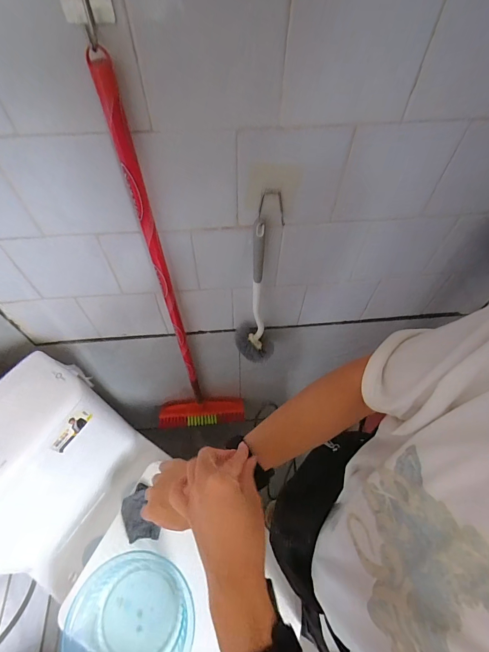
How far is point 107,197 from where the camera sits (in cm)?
46.1

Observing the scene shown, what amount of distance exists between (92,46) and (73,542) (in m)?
0.925

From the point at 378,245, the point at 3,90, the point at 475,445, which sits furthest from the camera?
the point at 378,245

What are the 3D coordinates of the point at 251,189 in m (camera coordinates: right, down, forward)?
(0.010, -0.196, 0.465)

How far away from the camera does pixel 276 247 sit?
56.2 cm

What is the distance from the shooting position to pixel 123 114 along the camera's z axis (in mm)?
347

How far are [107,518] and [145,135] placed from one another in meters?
0.852

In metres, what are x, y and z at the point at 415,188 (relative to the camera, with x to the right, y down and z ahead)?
(0.259, -0.208, 0.490)

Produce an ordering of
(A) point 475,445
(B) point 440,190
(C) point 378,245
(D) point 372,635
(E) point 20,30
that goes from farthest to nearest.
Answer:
1. (C) point 378,245
2. (B) point 440,190
3. (E) point 20,30
4. (D) point 372,635
5. (A) point 475,445

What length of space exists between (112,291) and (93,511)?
21.96 inches

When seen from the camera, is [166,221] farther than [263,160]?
Yes

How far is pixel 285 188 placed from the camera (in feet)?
1.535

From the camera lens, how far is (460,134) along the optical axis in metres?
0.428

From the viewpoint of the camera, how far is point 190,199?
0.472m

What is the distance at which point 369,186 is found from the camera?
47.9cm

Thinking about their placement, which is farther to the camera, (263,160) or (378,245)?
(378,245)

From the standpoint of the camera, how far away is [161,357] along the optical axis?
0.876 m

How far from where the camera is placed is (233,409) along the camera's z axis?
3.548 feet

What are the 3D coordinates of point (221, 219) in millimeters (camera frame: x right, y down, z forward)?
(-36, -166, 505)

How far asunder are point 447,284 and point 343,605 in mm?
633

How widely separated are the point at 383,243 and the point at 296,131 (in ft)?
0.884

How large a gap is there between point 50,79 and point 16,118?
0.207 ft

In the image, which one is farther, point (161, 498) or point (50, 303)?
point (50, 303)
